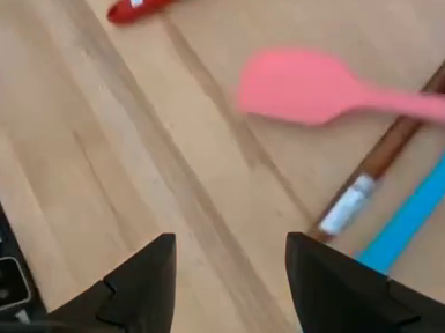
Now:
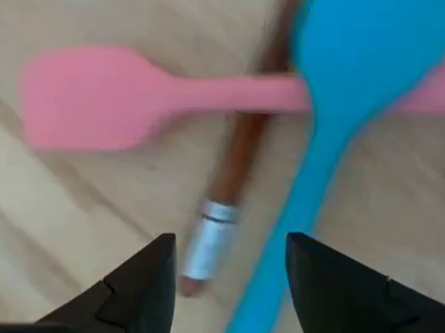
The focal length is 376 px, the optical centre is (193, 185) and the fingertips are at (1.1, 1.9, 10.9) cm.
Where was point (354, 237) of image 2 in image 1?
out of view
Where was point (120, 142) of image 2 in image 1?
[309, 120]
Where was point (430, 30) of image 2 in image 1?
out of view
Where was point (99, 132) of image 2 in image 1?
[293, 110]
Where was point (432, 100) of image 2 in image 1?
out of view
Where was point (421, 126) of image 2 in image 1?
out of view
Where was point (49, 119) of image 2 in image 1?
[257, 94]
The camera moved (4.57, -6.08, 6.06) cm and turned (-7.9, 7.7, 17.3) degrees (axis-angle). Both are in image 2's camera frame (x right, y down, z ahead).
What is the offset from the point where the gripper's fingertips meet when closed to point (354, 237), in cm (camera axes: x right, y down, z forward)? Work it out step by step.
Match in image 1: out of view, so can't triangulate
Estimated depth ≈ 13.8 cm
Right of the camera = (x - centre x) · depth / focal length = (354 - 193) · 13.8 / 376 = 5.9 cm
Down from the camera = (y - centre y) · depth / focal length = (237 - 185) · 13.8 / 376 = 1.9 cm
Offset = (right, down, depth) - fingertips = (5.9, 1.9, 13.8) - (1.1, 1.9, 10.9) = (4.8, 0.0, 2.9) cm
Between the fingers? no
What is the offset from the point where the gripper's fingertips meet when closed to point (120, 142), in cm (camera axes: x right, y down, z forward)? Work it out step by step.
Match in image 1: (309, 120)
Lens distortion: small
With the camera's turn undone = (309, 120) rotated by (7.9, -7.7, -17.3) degrees = (227, 43)
Parallax in x = 227 - 120 = 107 px
Pixels from centre = 227 - 193 = 34 px
Depth = (focal length · move right - pixels from centre · move ahead) / parallax = (376 · 4.57 - 34 · 6.06) / 107 = (1718.32 - 206.04) / 107 = 1512.28 / 107 = 14.1 cm
Right of the camera = (x - centre x) · depth / focal length = (120 - 193) · 14.1 / 376 = -2.7 cm
Down from the camera = (y - centre y) · depth / focal length = (142 - 185) · 14.1 / 376 = -1.6 cm
Offset = (right, down, depth) - fingertips = (-2.7, -1.6, 14.1) - (1.1, 1.9, 10.9) = (-3.8, -3.5, 3.2) cm
Between the fingers? no
